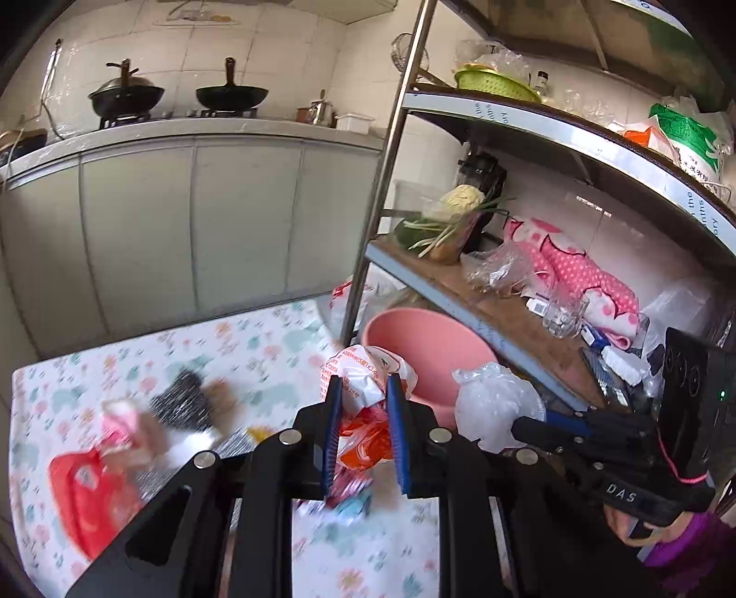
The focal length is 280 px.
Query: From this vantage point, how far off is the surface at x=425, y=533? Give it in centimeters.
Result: ~19.7 cm
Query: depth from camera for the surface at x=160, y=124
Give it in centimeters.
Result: ~51.6 cm
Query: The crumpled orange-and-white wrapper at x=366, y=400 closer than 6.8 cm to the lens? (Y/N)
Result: N
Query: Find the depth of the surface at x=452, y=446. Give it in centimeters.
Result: ~7.5 cm
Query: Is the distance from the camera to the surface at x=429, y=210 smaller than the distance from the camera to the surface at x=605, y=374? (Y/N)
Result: N
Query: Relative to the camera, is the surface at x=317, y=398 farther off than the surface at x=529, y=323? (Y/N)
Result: N
